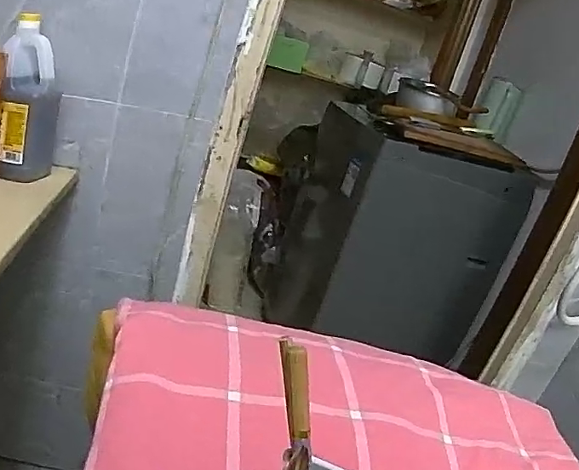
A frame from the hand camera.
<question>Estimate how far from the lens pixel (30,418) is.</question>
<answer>100 centimetres.</answer>
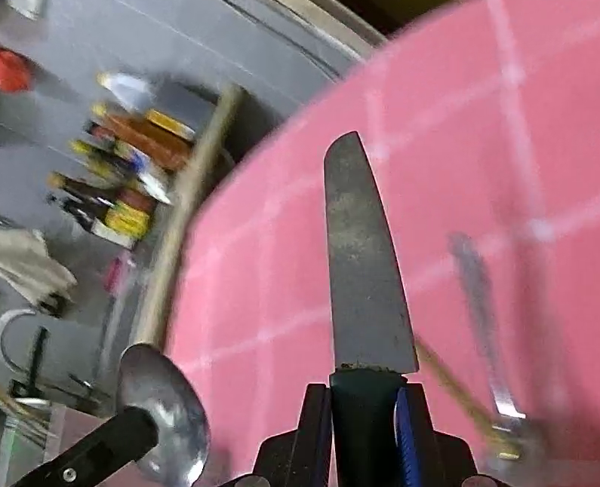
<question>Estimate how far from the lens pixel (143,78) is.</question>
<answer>84 centimetres.</answer>
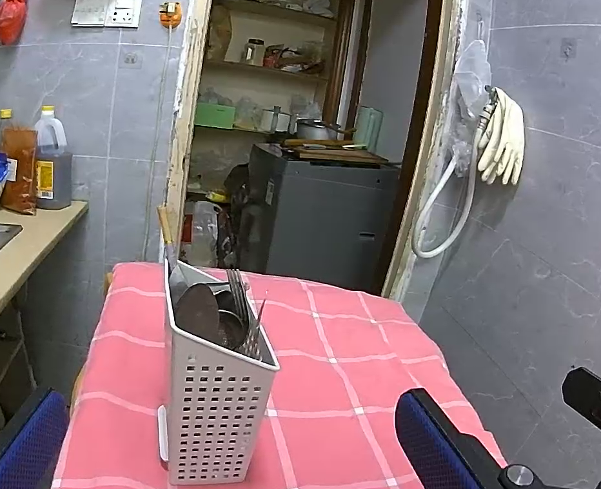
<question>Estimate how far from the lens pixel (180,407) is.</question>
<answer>25 centimetres.</answer>
